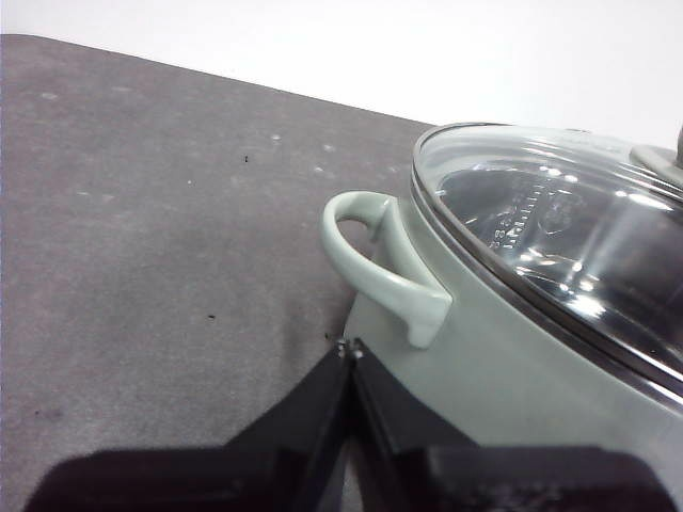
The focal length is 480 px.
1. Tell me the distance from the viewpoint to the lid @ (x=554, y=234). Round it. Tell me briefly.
The camera is 32 centimetres from the lid @ (x=554, y=234).
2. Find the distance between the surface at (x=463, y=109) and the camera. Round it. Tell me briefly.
The camera is 79 centimetres from the surface at (x=463, y=109).
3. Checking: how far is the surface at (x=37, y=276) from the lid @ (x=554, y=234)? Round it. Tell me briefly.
My estimate is 32 centimetres.
